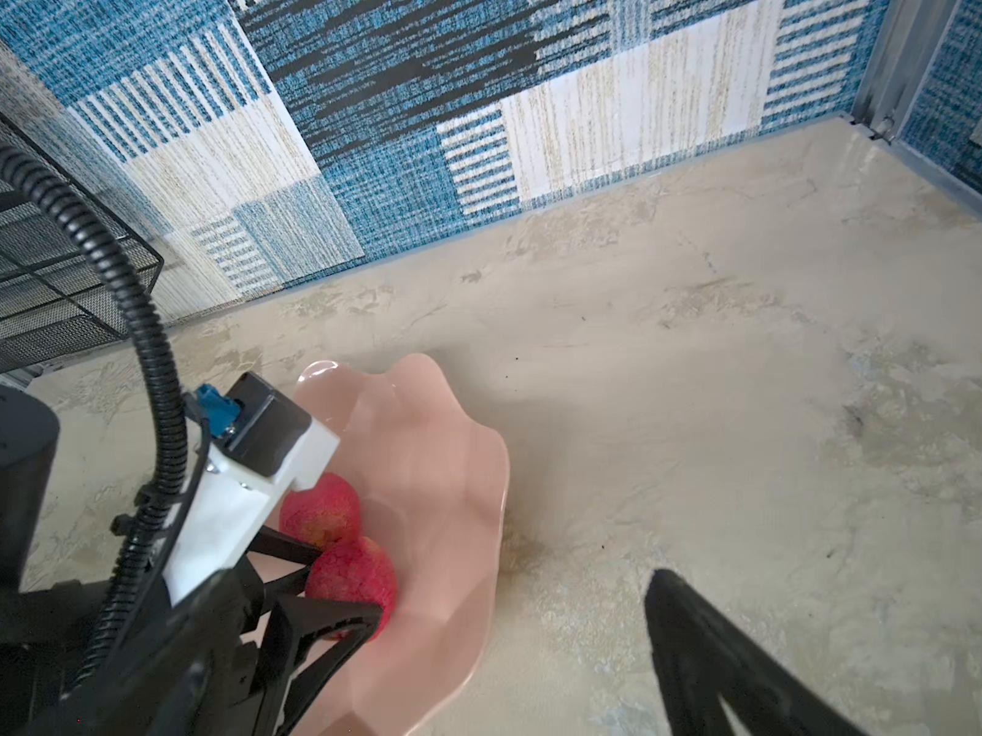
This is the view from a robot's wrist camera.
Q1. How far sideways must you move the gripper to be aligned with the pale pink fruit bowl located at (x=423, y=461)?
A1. left: 1.2 centimeters

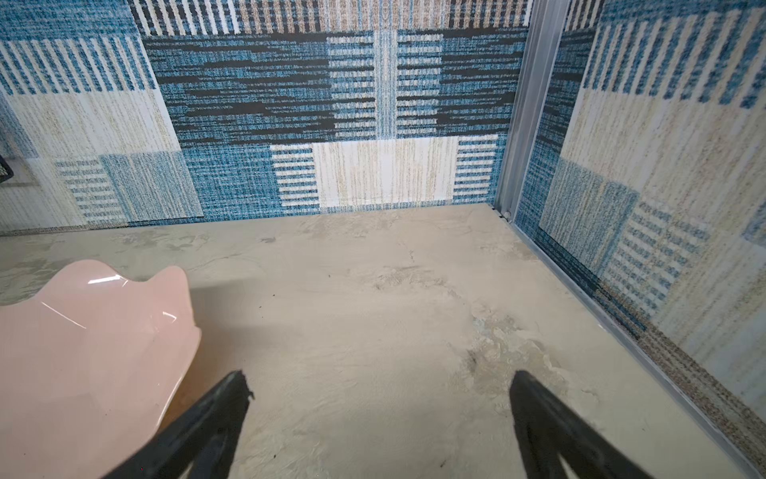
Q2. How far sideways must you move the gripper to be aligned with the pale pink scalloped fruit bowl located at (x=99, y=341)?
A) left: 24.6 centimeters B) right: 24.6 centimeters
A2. A) left: 24.6 centimeters

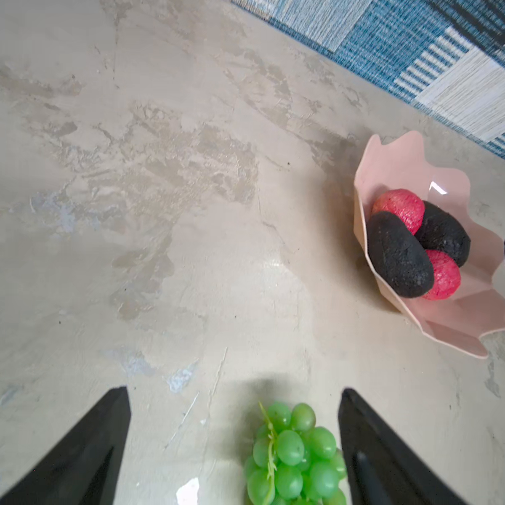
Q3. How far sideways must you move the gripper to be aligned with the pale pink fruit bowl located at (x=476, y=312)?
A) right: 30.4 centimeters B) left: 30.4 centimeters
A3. A) right: 30.4 centimeters

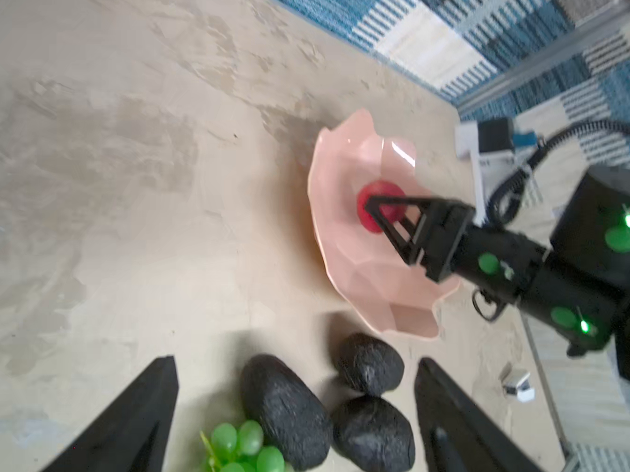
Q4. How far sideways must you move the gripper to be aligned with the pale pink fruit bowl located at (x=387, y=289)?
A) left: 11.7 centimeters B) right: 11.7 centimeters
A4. B) right: 11.7 centimeters

